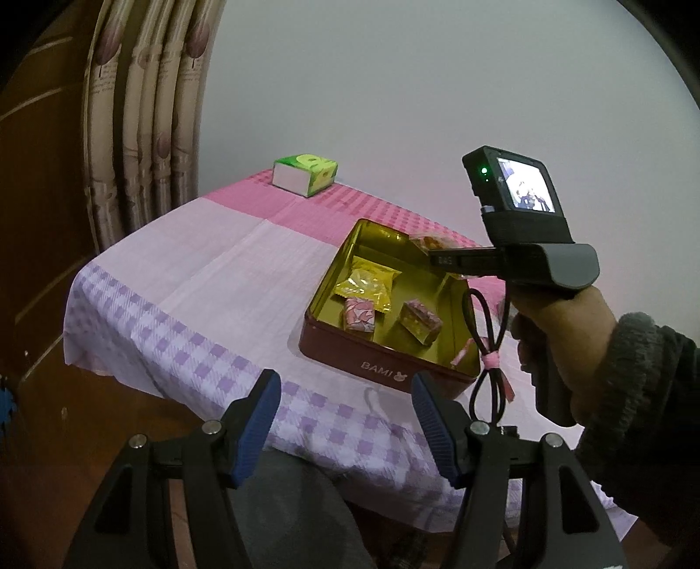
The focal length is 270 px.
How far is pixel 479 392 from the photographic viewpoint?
0.276 meters

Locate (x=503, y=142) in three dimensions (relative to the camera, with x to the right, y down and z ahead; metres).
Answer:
(0.360, -0.363, 0.454)

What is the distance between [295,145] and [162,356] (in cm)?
63.0

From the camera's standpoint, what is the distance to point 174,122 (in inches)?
22.93

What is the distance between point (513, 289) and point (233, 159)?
33.00 inches

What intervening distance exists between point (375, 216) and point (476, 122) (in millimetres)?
334

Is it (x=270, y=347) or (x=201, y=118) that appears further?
(x=201, y=118)

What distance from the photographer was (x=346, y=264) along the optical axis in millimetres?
373

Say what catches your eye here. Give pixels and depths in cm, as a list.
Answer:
- worktop (183, 280): 27.8 cm
- whole tin (385, 307): 32.2 cm

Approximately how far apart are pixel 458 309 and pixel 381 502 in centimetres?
26.0

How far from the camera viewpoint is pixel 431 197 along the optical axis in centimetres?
59.9

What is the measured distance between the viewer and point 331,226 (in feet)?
1.515

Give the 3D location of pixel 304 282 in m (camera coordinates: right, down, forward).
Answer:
(-0.051, -0.025, 0.335)

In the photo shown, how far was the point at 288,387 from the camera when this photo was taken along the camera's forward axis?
226 millimetres

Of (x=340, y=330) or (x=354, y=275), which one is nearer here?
(x=340, y=330)

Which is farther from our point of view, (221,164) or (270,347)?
(221,164)

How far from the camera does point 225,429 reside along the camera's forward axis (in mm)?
73

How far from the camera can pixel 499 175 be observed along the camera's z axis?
148mm
